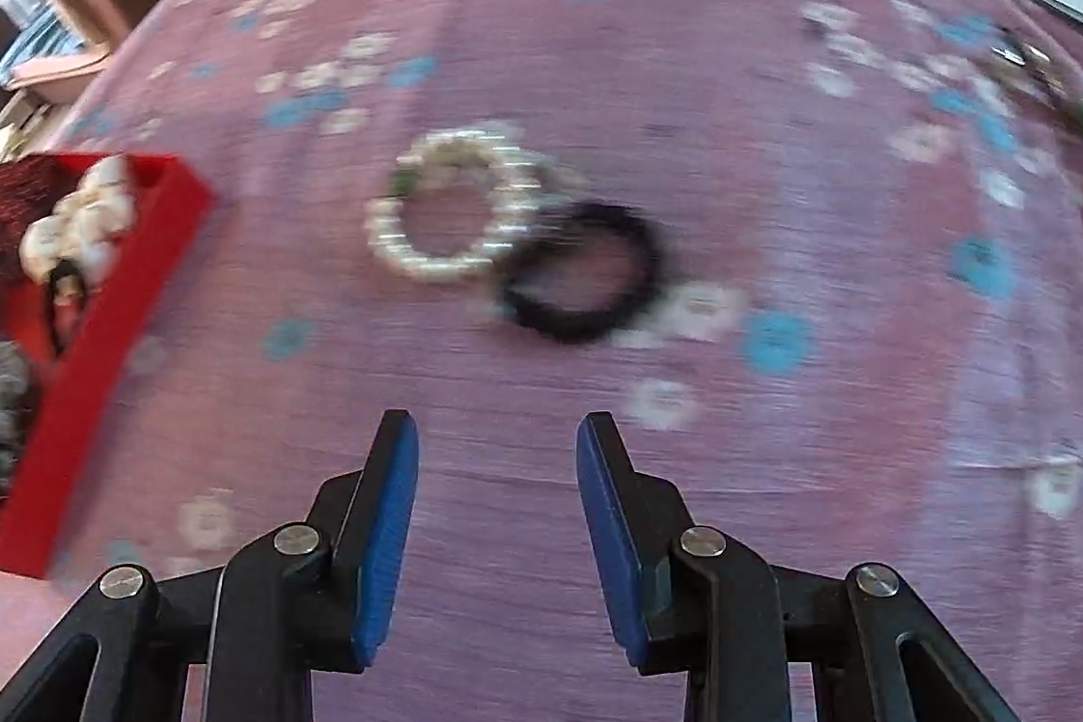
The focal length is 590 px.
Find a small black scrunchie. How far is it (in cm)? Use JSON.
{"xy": [560, 323], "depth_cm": 20.7}
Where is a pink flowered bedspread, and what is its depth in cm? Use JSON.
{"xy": [736, 14], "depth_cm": 26.2}
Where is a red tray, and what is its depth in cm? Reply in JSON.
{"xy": [18, 537], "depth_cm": 19.4}
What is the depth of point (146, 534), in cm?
20.7
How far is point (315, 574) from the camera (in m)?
0.073
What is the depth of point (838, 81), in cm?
22.5
